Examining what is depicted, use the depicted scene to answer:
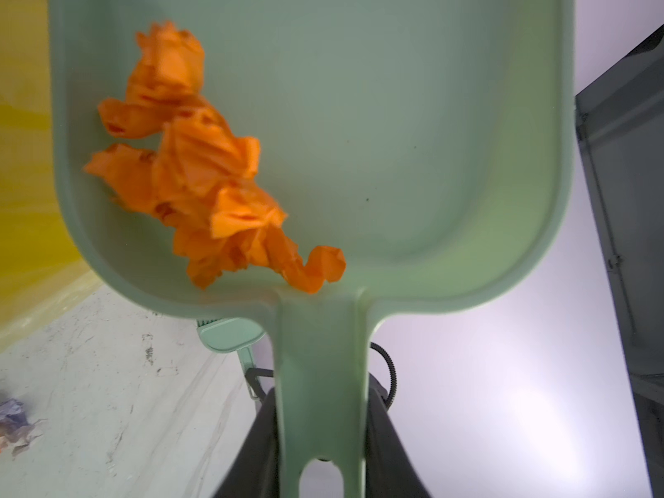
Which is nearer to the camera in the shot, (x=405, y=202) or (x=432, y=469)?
(x=405, y=202)

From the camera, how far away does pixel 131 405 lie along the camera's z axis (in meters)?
0.403

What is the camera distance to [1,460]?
26.1 cm

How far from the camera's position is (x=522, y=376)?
73.4 cm

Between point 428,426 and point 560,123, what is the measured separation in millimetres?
862

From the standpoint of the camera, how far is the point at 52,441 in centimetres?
30.3

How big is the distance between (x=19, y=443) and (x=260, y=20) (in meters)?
0.427

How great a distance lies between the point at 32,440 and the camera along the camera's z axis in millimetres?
286

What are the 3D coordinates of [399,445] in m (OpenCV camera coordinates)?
(0.016, 0.045, 0.070)

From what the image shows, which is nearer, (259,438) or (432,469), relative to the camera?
(259,438)

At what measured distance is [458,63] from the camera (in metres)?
0.095

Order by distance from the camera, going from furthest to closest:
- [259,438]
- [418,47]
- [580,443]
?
[580,443] > [418,47] > [259,438]

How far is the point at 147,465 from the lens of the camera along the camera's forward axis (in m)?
0.416

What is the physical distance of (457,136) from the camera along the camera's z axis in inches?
3.90

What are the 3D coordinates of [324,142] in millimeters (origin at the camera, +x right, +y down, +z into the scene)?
(-3, -34, 97)

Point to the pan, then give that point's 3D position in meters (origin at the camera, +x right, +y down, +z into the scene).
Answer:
(406, 150), at (0.026, -0.032, 0.099)

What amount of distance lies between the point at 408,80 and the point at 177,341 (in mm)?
563

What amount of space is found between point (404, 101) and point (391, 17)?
0.025 m
